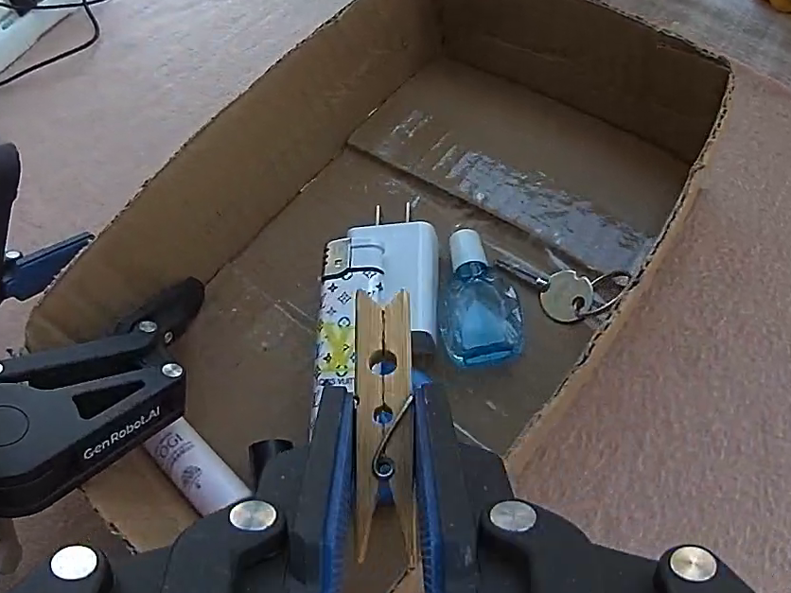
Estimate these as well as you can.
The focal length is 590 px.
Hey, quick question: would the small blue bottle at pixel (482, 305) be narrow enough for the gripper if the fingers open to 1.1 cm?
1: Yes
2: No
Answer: 2
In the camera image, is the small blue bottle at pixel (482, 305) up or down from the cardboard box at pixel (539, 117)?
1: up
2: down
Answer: 2
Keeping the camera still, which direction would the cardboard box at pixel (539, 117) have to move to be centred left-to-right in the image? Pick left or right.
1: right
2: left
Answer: 2
